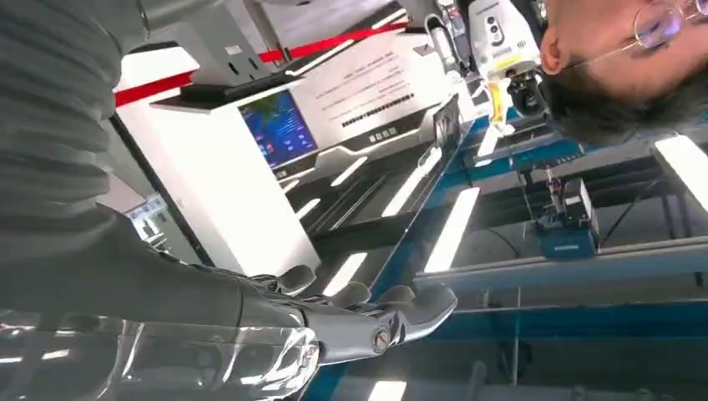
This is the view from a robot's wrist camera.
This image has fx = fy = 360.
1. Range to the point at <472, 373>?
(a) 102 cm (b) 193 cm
b
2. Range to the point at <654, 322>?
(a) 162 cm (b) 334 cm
a
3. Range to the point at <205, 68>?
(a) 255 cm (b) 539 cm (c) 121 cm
c
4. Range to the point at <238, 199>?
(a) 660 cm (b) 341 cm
b
